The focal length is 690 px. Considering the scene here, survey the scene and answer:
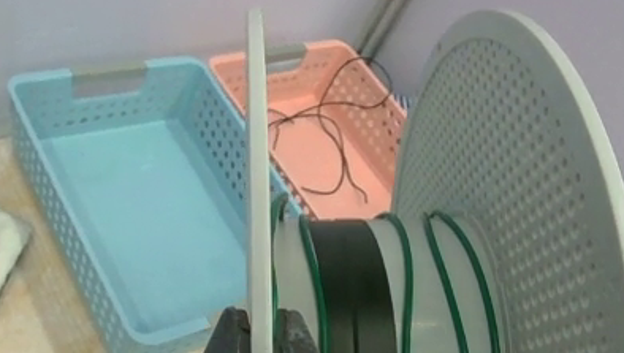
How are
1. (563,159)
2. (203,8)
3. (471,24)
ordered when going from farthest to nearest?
(203,8) > (471,24) > (563,159)

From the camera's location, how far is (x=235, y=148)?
71.2cm

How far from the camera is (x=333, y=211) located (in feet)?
2.59

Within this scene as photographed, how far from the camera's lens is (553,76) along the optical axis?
0.473ft

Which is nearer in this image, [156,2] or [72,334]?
[72,334]

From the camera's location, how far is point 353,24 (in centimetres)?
100.5

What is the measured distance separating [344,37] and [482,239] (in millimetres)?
867

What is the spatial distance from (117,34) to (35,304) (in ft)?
1.01

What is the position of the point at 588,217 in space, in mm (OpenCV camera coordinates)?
(51, 8, 129)

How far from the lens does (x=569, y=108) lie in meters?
0.14

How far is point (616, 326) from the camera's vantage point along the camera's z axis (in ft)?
0.39

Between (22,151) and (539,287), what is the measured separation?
574 mm

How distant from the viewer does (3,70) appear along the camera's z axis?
2.206ft

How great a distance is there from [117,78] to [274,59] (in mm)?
202

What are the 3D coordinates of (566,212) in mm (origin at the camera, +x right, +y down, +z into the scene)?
(49, 7, 137)

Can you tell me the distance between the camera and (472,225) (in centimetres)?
18.1

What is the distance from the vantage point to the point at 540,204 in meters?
0.15

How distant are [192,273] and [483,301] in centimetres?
52.0

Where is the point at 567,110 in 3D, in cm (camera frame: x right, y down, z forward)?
(4.9, -1.3, 13.8)

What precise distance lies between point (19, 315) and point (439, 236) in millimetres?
483

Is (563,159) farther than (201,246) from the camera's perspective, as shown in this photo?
No

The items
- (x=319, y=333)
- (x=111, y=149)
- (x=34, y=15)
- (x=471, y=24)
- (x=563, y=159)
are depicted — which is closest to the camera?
(x=563, y=159)

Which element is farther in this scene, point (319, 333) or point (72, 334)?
point (72, 334)
